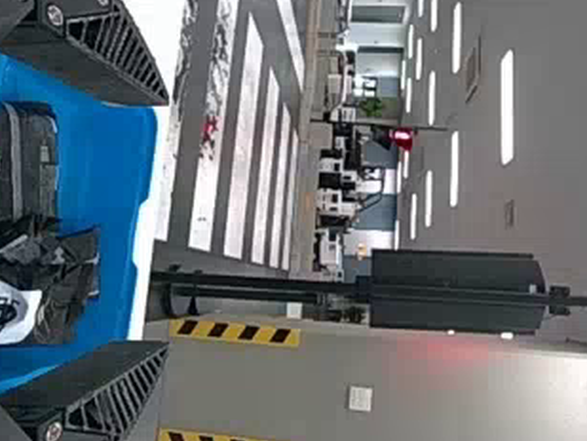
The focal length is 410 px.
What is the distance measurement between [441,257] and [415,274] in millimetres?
150

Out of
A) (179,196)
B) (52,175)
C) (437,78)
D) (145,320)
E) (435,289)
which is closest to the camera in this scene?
(52,175)

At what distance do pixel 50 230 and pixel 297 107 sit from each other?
6474mm

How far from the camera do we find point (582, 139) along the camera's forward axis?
2868 mm

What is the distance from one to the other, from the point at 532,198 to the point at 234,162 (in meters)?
2.757

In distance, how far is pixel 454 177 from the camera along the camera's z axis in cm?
659.2

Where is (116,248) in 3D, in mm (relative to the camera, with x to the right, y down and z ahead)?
(-214, 34, 516)

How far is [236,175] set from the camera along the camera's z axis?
3.706 m

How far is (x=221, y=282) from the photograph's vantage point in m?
1.763

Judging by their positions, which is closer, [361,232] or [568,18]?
[568,18]

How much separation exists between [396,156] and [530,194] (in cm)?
508.8

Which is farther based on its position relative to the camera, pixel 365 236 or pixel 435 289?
pixel 365 236

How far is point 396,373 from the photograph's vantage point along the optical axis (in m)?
2.288

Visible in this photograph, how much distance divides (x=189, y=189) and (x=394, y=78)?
21.809 ft

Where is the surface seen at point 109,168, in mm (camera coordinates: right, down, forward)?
(-230, -65, 530)

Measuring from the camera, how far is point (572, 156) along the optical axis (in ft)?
9.850

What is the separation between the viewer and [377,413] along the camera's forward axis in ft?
7.441

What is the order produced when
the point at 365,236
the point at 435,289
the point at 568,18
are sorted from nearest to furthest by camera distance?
the point at 435,289 < the point at 568,18 < the point at 365,236

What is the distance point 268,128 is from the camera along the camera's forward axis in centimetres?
480.6

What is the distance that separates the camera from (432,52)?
23.814 ft

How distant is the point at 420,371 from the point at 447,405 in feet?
0.749

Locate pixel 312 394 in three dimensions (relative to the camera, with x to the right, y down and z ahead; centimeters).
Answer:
(11.0, 98.8, 233.4)

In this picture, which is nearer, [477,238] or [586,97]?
[586,97]
